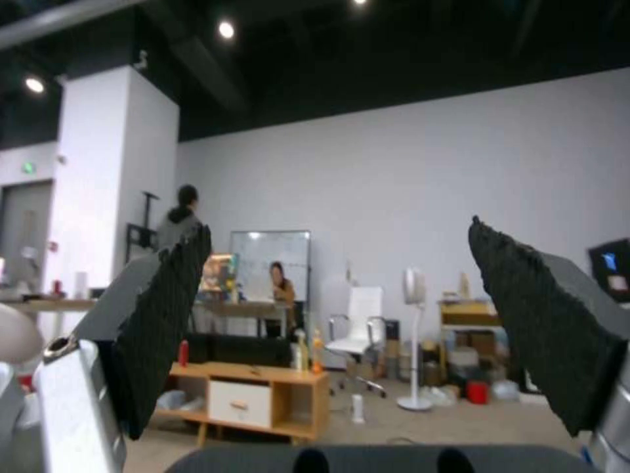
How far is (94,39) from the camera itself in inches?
184.90

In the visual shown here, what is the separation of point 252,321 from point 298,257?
4.541 feet

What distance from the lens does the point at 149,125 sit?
4.761 meters

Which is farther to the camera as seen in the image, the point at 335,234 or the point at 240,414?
the point at 335,234

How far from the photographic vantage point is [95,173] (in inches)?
167.84

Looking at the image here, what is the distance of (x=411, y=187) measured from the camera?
4754 mm

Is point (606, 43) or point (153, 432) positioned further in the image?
point (606, 43)

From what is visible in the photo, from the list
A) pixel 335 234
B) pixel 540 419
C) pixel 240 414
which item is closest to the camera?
pixel 240 414

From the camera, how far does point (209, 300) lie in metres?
3.622

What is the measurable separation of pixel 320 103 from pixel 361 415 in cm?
391.8

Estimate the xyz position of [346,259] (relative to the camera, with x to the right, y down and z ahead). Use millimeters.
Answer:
(448, 326, 4926)

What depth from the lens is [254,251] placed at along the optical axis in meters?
5.308

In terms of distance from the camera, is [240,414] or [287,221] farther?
[287,221]

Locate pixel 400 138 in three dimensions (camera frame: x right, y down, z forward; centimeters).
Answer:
(127.7, -105.0, 491.2)

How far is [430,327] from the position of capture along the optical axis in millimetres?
4301

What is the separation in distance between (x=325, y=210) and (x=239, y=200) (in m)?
1.563

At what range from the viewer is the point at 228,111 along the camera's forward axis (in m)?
5.925

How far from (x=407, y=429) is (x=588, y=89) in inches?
165.90

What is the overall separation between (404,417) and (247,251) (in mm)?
3381

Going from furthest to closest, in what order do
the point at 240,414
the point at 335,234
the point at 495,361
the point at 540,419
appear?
the point at 335,234 → the point at 495,361 → the point at 540,419 → the point at 240,414

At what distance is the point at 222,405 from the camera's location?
2.039 m

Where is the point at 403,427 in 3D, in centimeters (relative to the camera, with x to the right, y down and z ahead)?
(67.8, 115.8, 249.0)

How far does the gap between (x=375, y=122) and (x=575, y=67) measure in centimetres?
267.4
